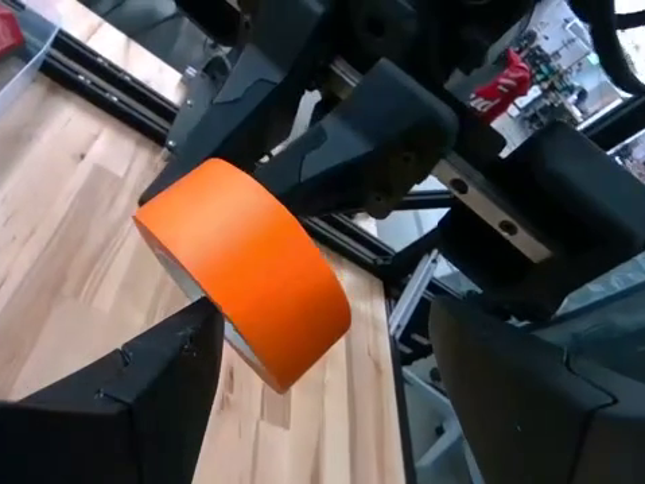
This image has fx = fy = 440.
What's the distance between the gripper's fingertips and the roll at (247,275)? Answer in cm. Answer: Approximately 2.9 cm
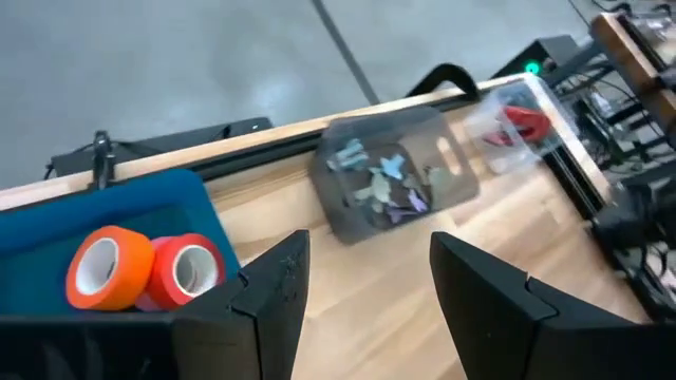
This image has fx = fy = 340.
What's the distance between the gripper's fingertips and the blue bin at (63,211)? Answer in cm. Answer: Approximately 27.6 cm
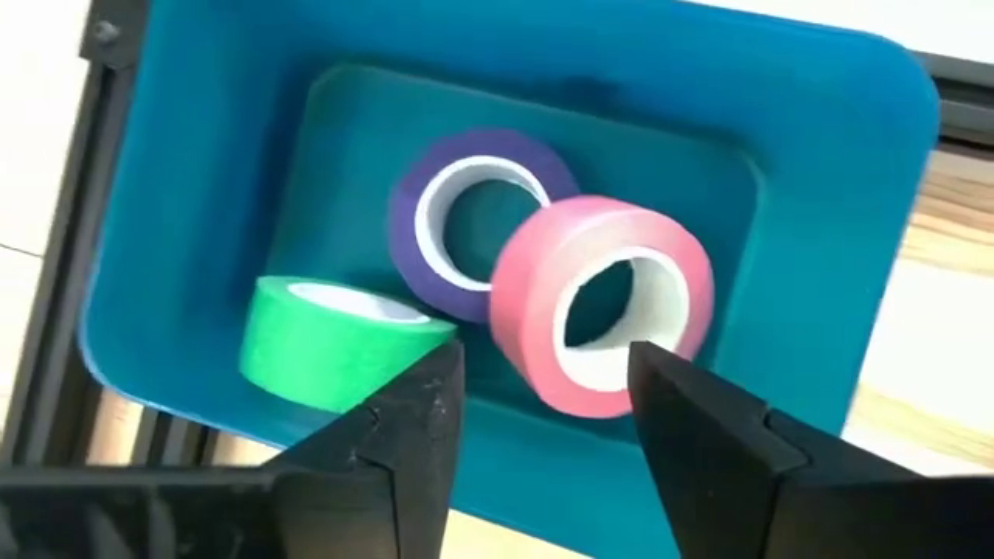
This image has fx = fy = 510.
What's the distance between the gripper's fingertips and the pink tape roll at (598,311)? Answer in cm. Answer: Approximately 7.2 cm
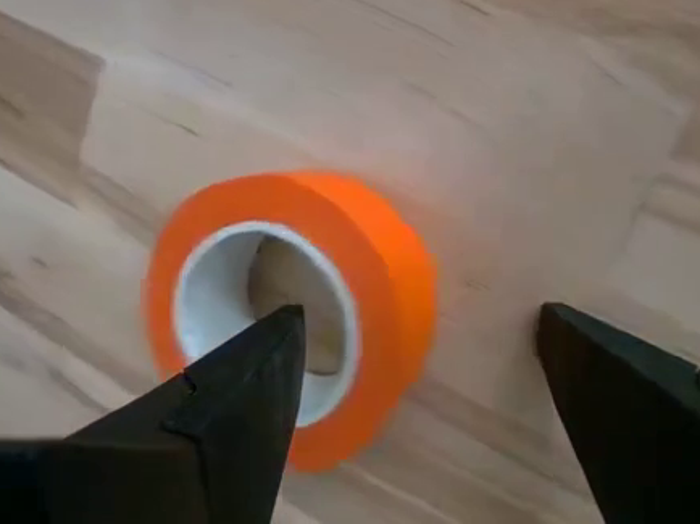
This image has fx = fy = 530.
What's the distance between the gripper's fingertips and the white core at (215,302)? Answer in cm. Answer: Approximately 5.5 cm
